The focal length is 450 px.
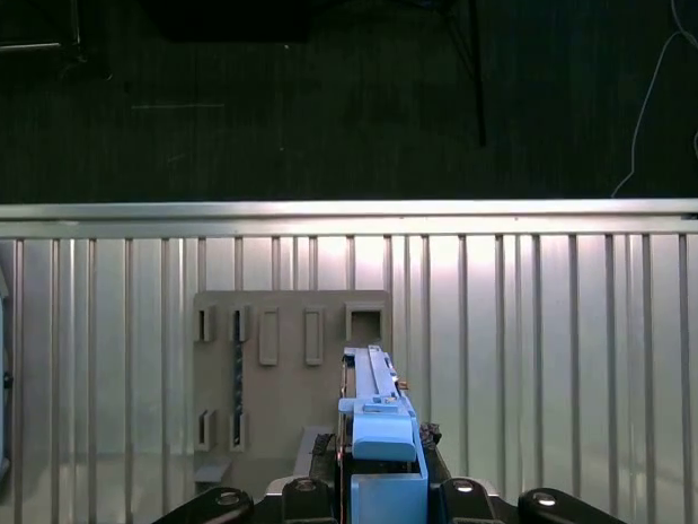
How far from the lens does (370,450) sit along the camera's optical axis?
130 mm

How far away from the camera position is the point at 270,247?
474 mm

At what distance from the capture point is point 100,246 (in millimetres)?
473

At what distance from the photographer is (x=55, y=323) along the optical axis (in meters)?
0.47

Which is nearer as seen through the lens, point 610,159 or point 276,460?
point 276,460

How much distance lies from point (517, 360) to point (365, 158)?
3.045ft

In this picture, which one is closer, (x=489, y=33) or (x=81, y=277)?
(x=81, y=277)

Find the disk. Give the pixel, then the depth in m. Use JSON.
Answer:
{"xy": [376, 426], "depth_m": 0.137}

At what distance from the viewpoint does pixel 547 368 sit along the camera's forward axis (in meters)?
0.47

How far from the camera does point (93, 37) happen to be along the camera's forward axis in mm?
1299

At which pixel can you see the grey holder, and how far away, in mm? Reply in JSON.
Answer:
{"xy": [292, 352], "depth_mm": 461}

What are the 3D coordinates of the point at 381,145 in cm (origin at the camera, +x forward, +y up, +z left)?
(130.2, 33.8, -9.4)

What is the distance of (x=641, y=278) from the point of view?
479 millimetres

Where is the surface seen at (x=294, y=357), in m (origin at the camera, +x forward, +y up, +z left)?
(0.461, -0.098, 0.056)

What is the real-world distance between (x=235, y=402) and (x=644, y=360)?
1.429ft

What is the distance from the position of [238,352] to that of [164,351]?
0.08 m

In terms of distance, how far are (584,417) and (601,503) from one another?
94mm

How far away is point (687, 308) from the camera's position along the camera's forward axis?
47.8cm
